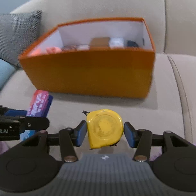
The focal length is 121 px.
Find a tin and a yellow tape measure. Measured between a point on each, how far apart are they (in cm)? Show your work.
Tin: at (38, 107), depth: about 20.5 cm
Yellow tape measure: at (104, 128), depth: about 13.0 cm
Difference in the image plane: about 12.8 cm
Depth difference = 20.5 - 13.0 = 7.5 cm
Distance = sqrt(difference in the image plane^2 + depth difference^2) = sqrt(12.8^2 + 7.5^2) = 14.8 cm
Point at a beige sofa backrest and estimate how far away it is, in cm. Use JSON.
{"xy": [108, 5], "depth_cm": 36.8}
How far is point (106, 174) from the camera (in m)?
0.05
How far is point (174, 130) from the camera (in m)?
0.23
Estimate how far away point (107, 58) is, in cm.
19.6
